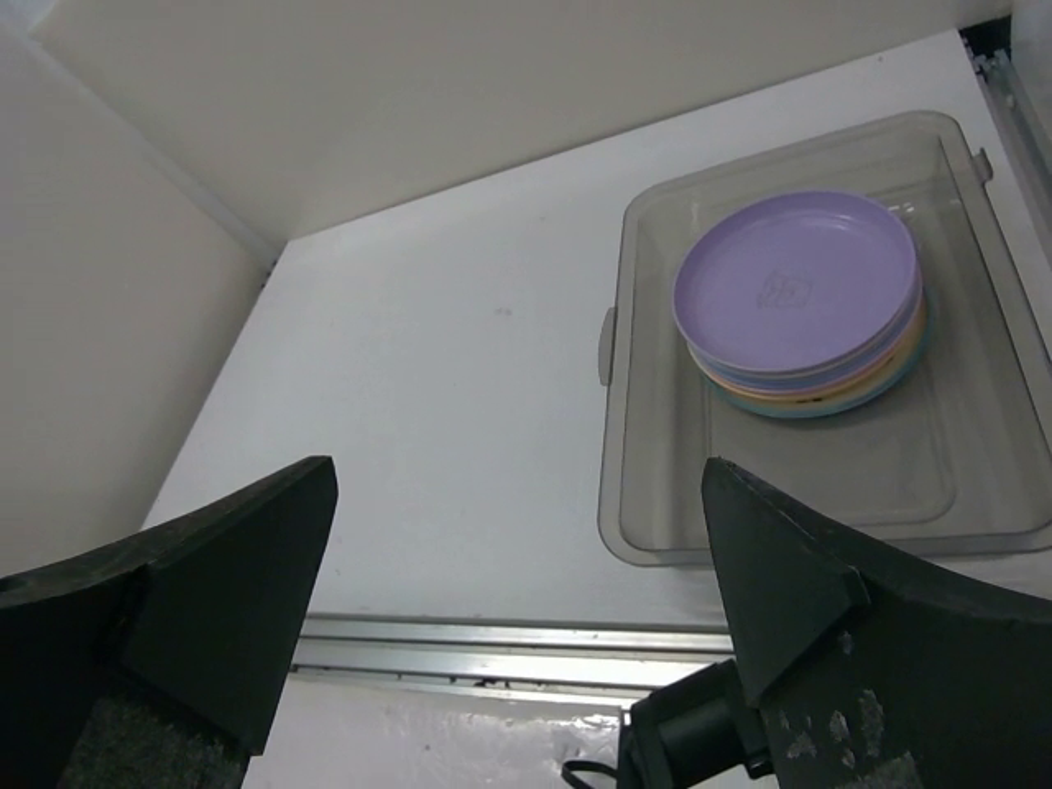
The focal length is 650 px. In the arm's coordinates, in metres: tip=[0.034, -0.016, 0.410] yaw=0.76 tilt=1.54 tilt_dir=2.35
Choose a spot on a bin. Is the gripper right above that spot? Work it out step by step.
Bin: at (613, 431)
Spot straight below the gripper: (802, 745)
Offset right in the picture ~ -0.086 m
Offset up in the picture ~ 0.227 m
Picture right, in the arm's axes = (cos(yaw), sin(yaw)) = (cos(0.76), sin(0.76)) = (0.725, 0.689)
Picture up, in the arm's axes = (-sin(yaw), cos(yaw)) = (-0.689, 0.725)
Move = offset right * picture right + offset up * picture up = -0.086 * (0.725, 0.689) + 0.227 * (-0.689, 0.725) = (-0.219, 0.105) m
Target = tip + move = (0.034, -0.016) + (-0.219, 0.105) = (-0.185, 0.089) m
Length of the move = sqrt((-0.219)**2 + 0.105**2) = 0.243 m
Lined up (within 0.02 m)? 0.243 >= 0.02, so no
